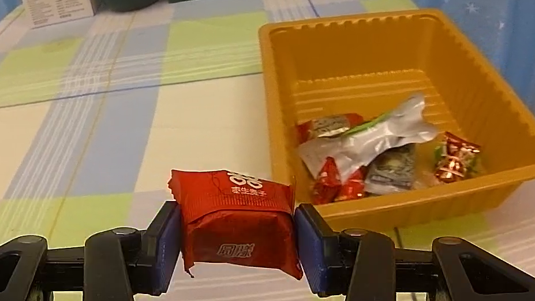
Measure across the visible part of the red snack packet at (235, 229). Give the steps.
Real size ≈ 3.0 cm
Edges: (233, 263), (240, 173)
Size in pixels = √((240 − 233)² + (263 − 173)²) = 90 px
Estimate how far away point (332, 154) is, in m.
0.337
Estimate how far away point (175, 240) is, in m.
0.120
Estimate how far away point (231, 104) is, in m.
0.475
